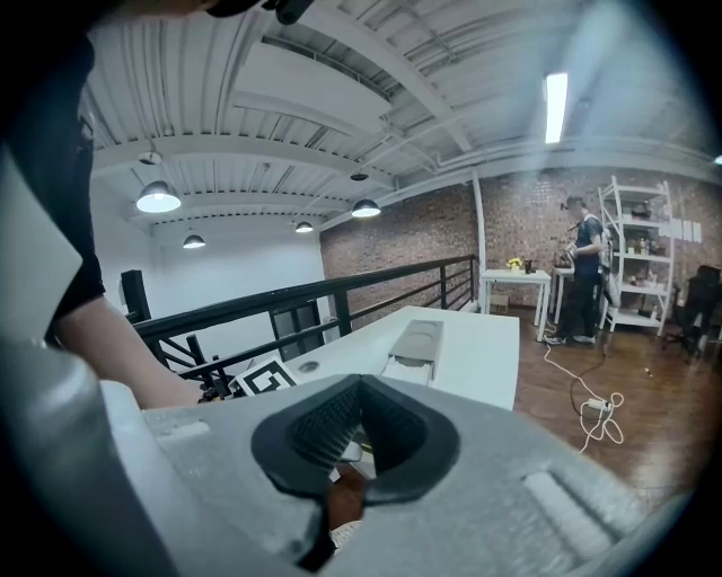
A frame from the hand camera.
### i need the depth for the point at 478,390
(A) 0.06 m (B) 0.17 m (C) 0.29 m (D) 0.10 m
C

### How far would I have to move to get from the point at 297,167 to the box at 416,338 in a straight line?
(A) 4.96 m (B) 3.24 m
B

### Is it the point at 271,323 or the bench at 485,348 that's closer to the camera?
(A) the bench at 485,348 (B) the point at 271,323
A

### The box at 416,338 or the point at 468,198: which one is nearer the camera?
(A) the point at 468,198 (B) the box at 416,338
B

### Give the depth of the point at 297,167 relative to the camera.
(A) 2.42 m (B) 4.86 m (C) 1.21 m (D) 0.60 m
A

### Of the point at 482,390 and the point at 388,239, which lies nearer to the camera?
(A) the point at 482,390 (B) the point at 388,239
A

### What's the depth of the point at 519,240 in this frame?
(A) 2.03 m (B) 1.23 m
A

